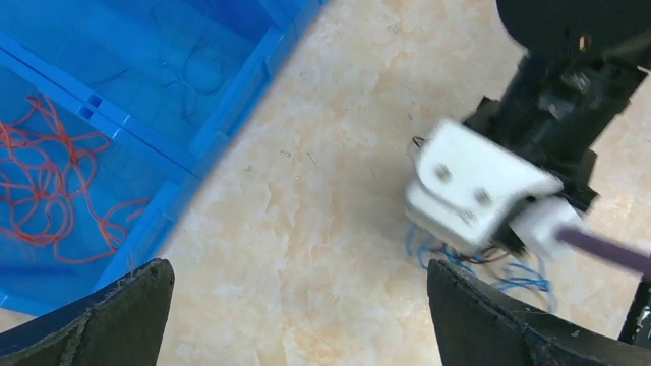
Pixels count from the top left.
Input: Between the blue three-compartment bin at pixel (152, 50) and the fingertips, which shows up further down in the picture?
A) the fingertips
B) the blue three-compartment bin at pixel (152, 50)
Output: A
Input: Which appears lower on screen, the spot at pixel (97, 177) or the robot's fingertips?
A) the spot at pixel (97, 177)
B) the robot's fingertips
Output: B
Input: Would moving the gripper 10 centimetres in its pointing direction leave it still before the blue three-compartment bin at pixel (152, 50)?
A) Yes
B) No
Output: A
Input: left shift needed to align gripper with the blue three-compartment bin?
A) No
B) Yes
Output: B
